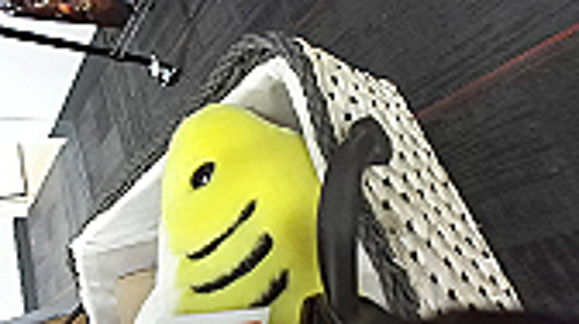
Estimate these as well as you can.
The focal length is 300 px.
Is the surface at (511, 67) at less than 200 millimeters from the camera? True or false? -> false
Of the surface at (156, 39) and the surface at (498, 187), which lies nearer to the camera? -> the surface at (498, 187)
Of the two, the surface at (60, 191) and the surface at (143, 125), which is closest to the camera? -> the surface at (143, 125)
How far is the surface at (477, 32) from where the picture was taken? No need to be exact. -> 468 millimeters
Can you tell how far the surface at (494, 222) is from the camera? No need to be exact. -> 465 millimeters
